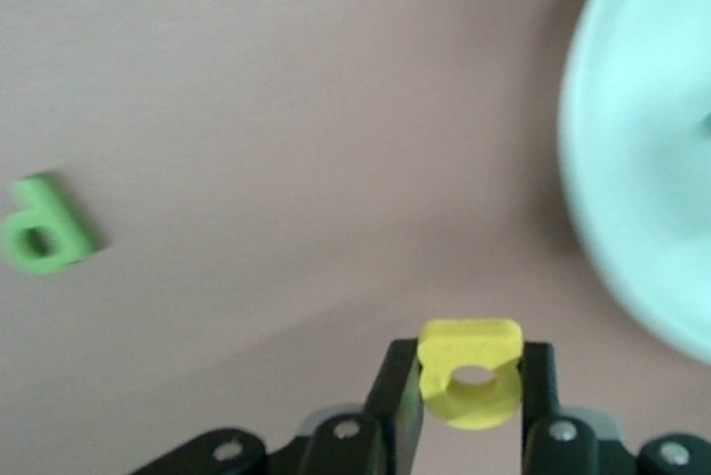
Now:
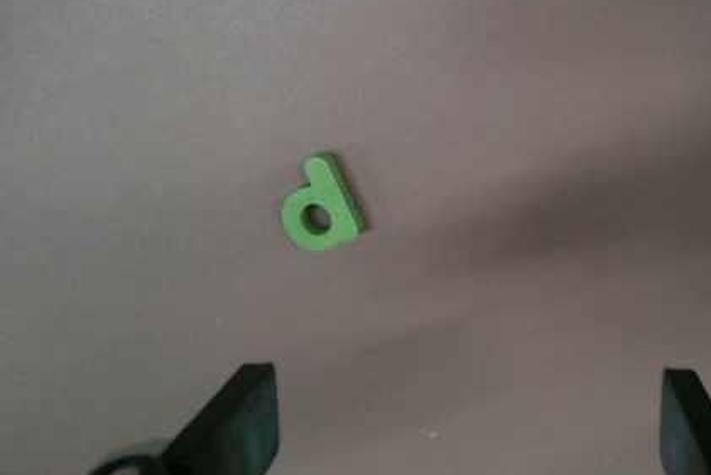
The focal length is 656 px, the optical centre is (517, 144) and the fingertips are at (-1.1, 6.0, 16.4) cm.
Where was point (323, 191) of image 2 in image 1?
[46, 215]
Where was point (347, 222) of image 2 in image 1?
[77, 243]
